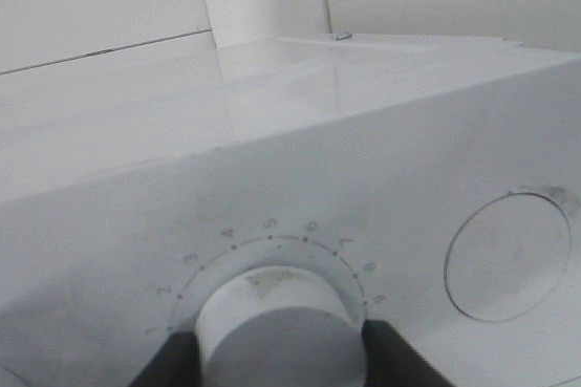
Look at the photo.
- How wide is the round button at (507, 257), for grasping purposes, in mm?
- 35 mm
